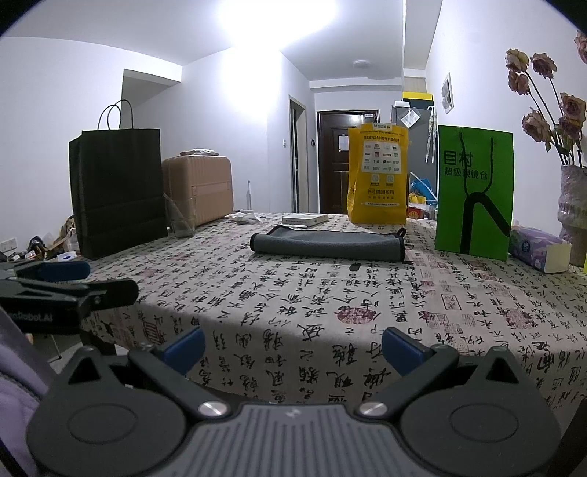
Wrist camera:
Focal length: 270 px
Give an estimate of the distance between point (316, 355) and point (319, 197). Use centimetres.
494.6 cm
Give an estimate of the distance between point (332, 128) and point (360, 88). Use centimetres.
94.8 cm
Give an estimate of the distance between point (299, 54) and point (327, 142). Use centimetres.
190.6 cm
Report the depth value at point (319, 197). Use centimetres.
499.9 cm
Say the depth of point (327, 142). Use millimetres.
4706 mm
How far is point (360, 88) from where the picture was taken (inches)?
160.6 in
